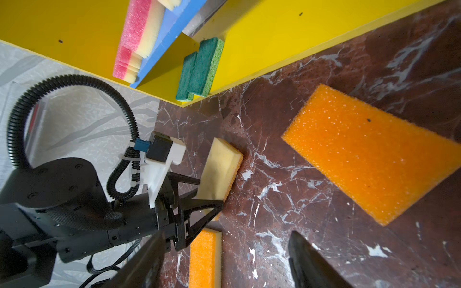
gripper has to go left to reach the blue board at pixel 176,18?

Yes

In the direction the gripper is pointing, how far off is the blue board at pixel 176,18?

About 16.2 cm

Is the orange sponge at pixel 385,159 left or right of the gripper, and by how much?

12.8 cm to the right

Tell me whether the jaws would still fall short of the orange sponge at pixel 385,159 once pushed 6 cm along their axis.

No

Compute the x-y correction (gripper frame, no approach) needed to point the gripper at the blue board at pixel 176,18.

5.1 cm to the left and 12.5 cm up

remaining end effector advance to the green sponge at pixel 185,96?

About 36.5 cm

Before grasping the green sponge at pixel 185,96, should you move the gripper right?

No

